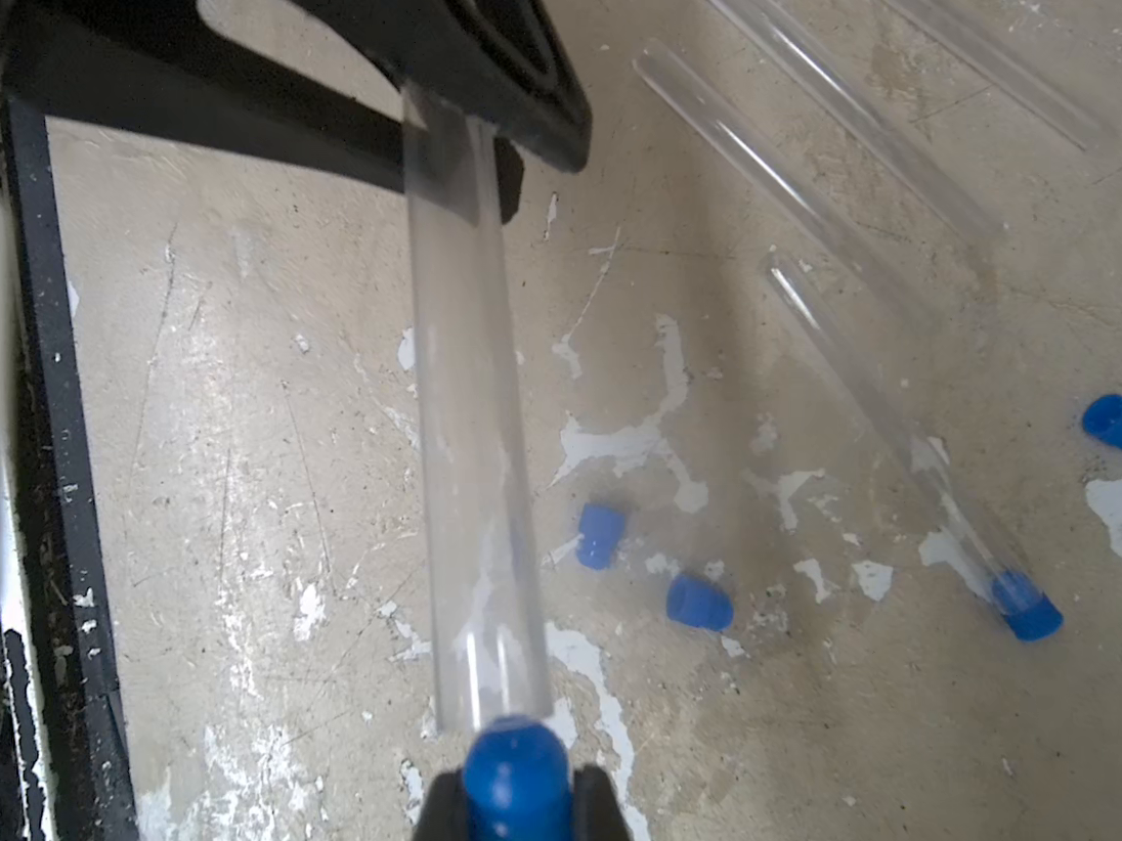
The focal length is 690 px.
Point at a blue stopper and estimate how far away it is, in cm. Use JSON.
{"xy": [515, 764], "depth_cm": 8.5}
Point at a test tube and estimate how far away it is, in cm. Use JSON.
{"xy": [993, 556], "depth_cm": 25.7}
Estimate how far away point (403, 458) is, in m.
0.260
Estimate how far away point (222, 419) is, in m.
0.261
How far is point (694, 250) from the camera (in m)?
0.271
